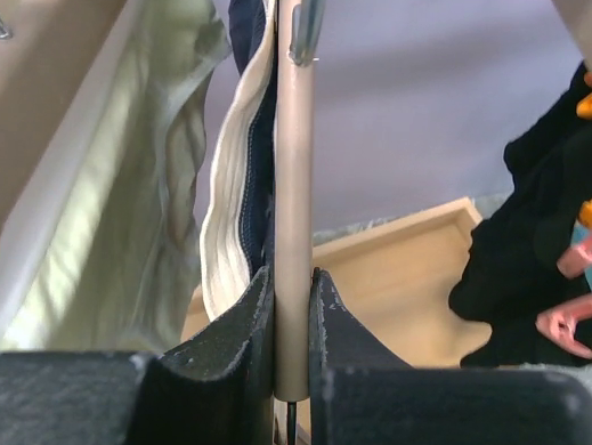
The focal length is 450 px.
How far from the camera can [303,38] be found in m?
0.108

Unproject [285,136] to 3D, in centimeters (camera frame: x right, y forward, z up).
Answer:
(-0.3, 11.5, 2.2)

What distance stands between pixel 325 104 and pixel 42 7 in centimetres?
34.4

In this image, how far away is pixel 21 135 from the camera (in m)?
0.127

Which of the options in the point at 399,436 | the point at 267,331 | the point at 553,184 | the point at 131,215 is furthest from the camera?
the point at 553,184

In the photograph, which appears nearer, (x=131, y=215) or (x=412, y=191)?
(x=131, y=215)

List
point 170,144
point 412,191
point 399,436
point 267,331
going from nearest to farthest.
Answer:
point 399,436 < point 267,331 < point 170,144 < point 412,191

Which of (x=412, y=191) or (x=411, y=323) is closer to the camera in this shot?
(x=411, y=323)

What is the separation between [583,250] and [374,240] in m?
0.339

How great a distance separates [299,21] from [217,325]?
0.074 m

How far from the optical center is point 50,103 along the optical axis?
138 mm

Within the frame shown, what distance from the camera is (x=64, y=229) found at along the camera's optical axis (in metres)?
0.153

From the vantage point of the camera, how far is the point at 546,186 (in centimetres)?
40.7

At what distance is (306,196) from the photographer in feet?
0.384

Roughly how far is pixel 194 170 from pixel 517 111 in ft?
1.451

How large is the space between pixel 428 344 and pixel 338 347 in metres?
0.550

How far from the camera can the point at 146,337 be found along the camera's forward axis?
0.856 ft

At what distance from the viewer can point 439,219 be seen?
649mm

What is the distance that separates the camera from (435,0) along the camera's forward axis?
38.3cm

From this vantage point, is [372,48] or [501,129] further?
[501,129]

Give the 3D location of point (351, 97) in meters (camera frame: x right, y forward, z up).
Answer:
(0.058, 0.458, 0.128)

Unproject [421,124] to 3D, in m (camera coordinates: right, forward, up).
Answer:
(0.150, 0.527, 0.116)

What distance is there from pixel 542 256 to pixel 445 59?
0.728ft
